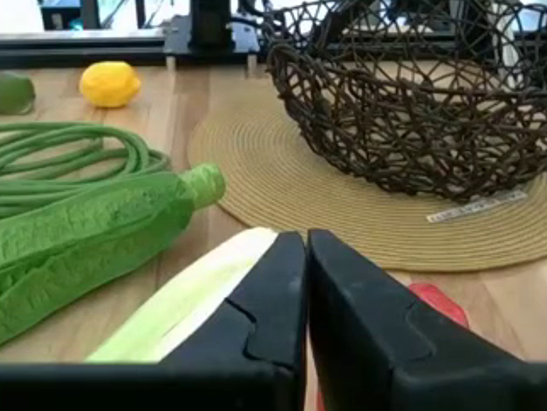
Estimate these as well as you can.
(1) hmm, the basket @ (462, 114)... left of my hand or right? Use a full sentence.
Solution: Compared with the jaws, the basket is off to the right.
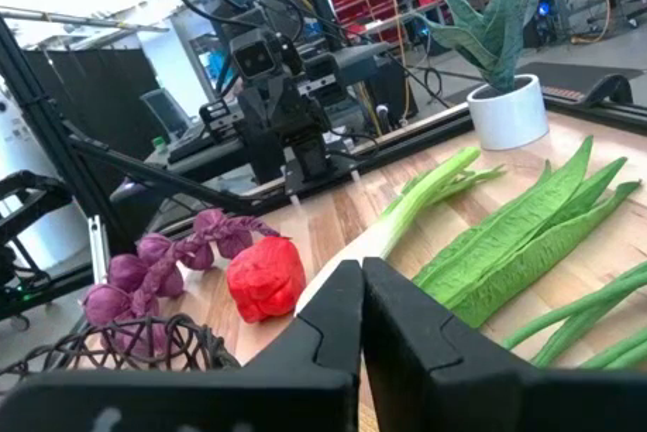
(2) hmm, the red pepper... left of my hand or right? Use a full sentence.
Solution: Compared with the jaws, the red pepper is off to the left.
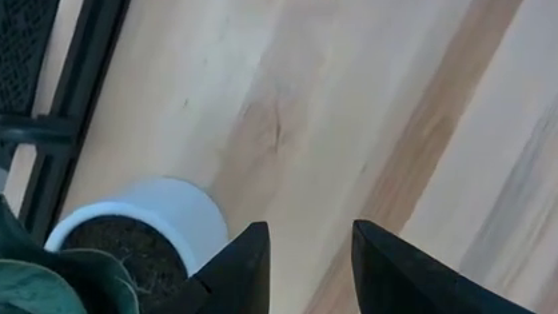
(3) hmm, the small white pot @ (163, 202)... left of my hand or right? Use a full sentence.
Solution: Compared with the jaws, the small white pot is off to the left.
